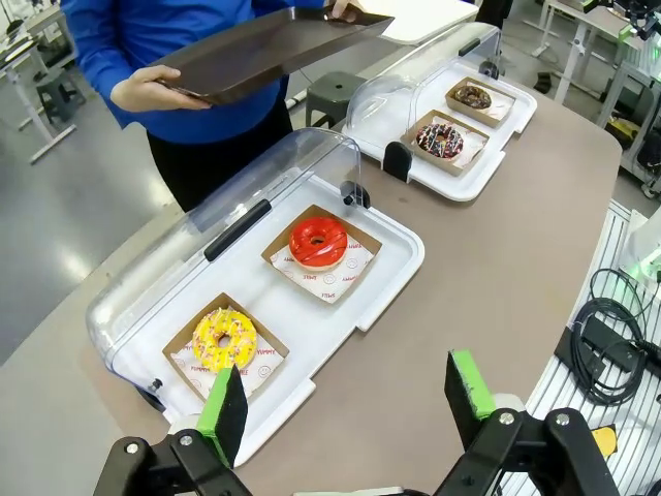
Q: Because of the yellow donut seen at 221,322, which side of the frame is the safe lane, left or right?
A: right
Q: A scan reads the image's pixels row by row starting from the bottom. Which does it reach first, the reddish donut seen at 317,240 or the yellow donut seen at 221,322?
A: the yellow donut
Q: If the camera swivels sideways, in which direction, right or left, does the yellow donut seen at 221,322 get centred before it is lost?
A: left
